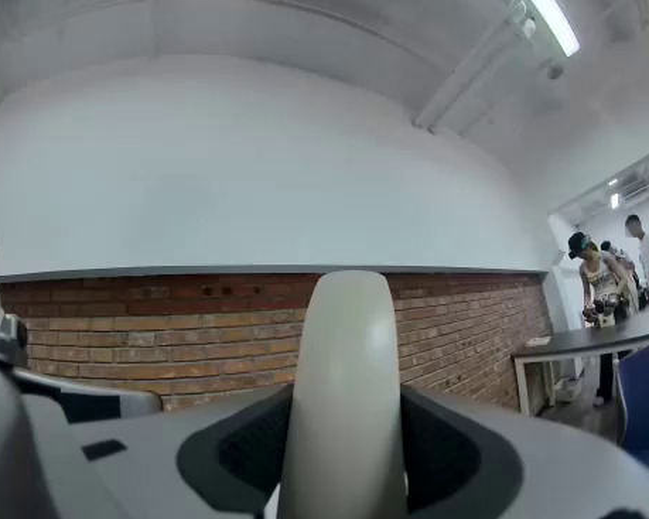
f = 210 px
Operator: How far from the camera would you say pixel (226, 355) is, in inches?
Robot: Relative to the camera, pixel (226, 355) sits at a depth of 28.8 in.
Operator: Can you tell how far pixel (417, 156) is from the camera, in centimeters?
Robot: Along the camera's viewing axis, pixel (417, 156) is 145.0 cm out.
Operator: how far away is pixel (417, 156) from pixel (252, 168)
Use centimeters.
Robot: The distance from pixel (252, 168) to pixel (417, 156) is 119.9 cm.
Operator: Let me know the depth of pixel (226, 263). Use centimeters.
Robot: Pixel (226, 263) is at a depth of 73.2 cm.
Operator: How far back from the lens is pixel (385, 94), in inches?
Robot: From the lens, pixel (385, 94) is about 67.8 in away.
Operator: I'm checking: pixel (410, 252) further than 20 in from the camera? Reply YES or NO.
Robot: YES
